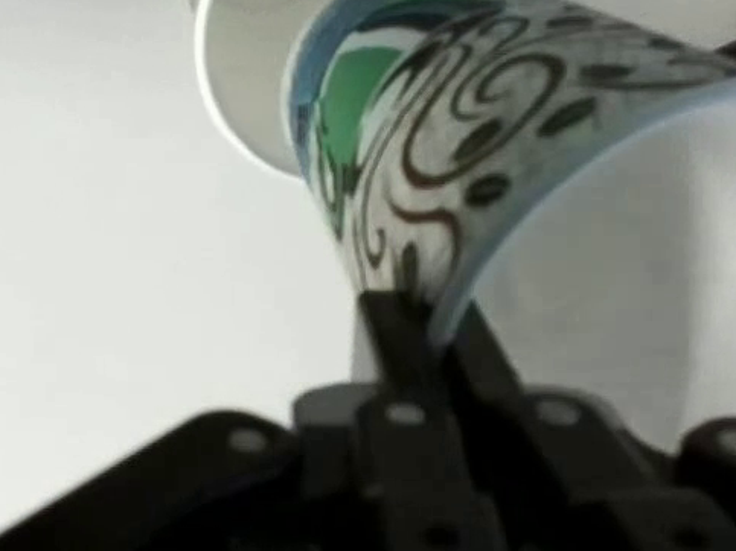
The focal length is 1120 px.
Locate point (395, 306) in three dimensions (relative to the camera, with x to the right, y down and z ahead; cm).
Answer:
(0.4, 0.4, 16.3)

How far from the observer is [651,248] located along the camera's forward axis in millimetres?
219

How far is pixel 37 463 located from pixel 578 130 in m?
0.357

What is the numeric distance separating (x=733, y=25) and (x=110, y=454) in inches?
11.94

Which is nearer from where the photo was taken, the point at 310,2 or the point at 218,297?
the point at 310,2

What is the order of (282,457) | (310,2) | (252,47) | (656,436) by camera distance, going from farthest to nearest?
(310,2)
(252,47)
(656,436)
(282,457)

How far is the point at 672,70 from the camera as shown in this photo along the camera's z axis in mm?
165

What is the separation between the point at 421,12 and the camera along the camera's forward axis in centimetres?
21.2

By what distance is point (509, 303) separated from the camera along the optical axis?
22.1 cm

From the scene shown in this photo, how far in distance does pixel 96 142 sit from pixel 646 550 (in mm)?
322

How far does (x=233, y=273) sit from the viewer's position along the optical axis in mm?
441

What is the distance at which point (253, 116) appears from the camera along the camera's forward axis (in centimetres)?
30.0

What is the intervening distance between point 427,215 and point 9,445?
12.96 inches

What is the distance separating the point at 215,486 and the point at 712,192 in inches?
5.22

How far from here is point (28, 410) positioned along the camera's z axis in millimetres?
442

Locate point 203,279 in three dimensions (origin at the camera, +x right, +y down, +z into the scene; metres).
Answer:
(-0.065, 0.002, 0.437)

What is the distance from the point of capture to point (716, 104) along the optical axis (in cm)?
15.7

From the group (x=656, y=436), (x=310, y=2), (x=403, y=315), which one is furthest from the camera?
(x=310, y=2)

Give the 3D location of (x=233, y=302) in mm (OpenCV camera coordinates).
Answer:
(-54, 11, 449)

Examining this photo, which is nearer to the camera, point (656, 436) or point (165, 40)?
point (656, 436)

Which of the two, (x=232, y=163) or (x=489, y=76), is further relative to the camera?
(x=232, y=163)

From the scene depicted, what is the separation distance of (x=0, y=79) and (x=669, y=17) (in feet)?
0.824

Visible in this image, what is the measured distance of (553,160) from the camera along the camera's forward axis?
0.512ft
